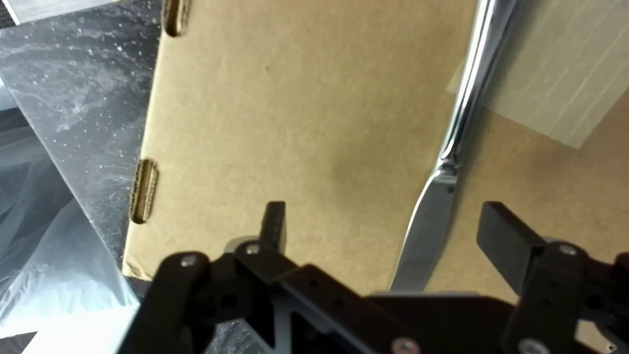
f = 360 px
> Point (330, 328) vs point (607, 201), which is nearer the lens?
point (330, 328)
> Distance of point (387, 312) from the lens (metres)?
0.080
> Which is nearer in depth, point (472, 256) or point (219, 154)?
point (219, 154)
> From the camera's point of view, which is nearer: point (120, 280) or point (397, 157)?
point (397, 157)
